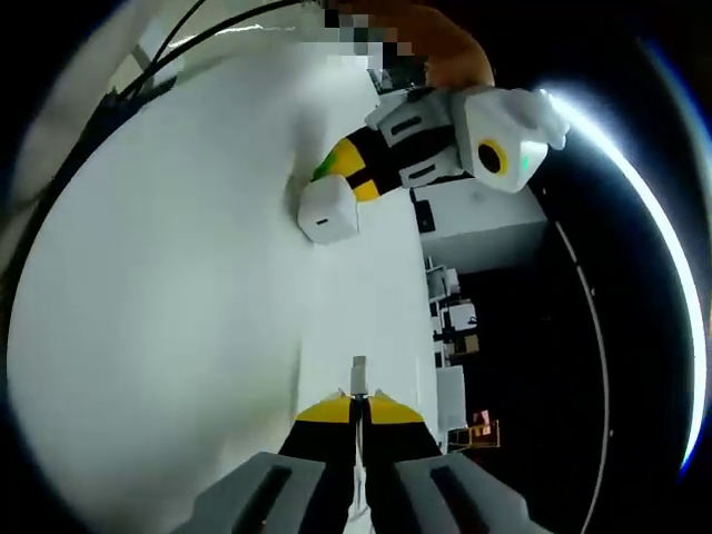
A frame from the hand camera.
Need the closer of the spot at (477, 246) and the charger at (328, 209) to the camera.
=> The charger at (328, 209)
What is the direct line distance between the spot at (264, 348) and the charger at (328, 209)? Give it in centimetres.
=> Roughly 9 centimetres
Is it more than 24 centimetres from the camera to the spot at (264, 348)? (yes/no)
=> No
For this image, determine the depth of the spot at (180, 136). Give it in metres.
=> Roughly 0.07 metres
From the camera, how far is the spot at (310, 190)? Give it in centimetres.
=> Roughly 15 centimetres
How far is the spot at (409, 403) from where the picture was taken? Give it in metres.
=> Roughly 0.42 metres
